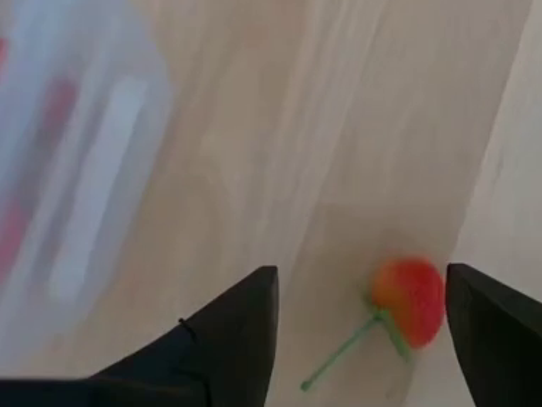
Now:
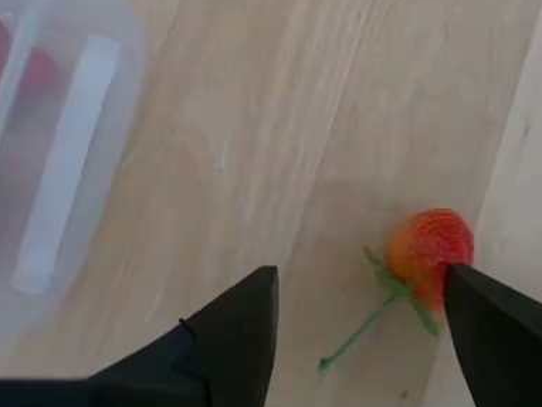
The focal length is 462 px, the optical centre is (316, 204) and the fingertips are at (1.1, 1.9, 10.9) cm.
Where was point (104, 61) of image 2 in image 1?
[131, 99]
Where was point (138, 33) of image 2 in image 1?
[162, 73]
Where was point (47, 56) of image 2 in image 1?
[78, 88]
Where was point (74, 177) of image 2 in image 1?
[104, 199]
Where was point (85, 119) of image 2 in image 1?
[114, 148]
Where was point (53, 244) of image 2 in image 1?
[84, 256]
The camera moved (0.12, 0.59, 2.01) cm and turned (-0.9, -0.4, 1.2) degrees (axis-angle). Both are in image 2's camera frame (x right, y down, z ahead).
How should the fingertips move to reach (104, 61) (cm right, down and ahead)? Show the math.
Match in image 1: (131, 99)
Lens distortion: small
With the camera's turn undone = (131, 99) rotated by (0.9, 0.4, -1.2) degrees = (132, 96)
Parallax in y = 96 − 61 = 35 px
Pixels from centre = 96 − 204 = -108 px
Depth = (focal length × move down − pixels from centre × move ahead) ÷ parallax = (462 × 0.59 − (-108) × 2.01) ÷ 35 = (272.58 − (-217.08)) ÷ 35 = 489.66 ÷ 35 = 14.0 cm
Right of the camera = (x − centre x) × depth ÷ focal length = (104 − 316) × 14.0 ÷ 462 = -6.4 cm
Down from the camera = (y − centre y) × depth ÷ focal length = (61 − 204) × 14.0 ÷ 462 = -4.3 cm
Offset = (right, down, depth) − fingertips = (-6.4, -4.3, 14.0) − (1.1, 1.9, 10.9) = (-7.5, -6.2, 3.1) cm
If I closed now, would that point be between the fingertips? no
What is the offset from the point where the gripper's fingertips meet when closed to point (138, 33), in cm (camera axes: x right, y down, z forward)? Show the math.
Match in image 1: (162, 73)
Lens distortion: small
With the camera's turn undone = (162, 73) rotated by (0.9, 0.4, -1.2) degrees = (162, 69)
Parallax in y = 69 − 33 = 36 px
Pixels from centre = 69 − 204 = -135 px
Depth = (focal length × move down − pixels from centre × move ahead) ÷ parallax = (462 × 0.59 − (-135) × 2.01) ÷ 36 = (272.58 − (-271.35)) ÷ 36 = 543.93 ÷ 36 = 15.1 cm
Right of the camera = (x − centre x) × depth ÷ focal length = (138 − 316) × 15.1 ÷ 462 = -5.8 cm
Down from the camera = (y − centre y) × depth ÷ focal length = (33 − 204) × 15.1 ÷ 462 = -5.6 cm
Offset = (right, down, depth) − fingertips = (-5.8, -5.6, 15.1) − (1.1, 1.9, 10.9) = (-6.9, -7.5, 4.2) cm
If I closed now, would that point be between the fingertips? no
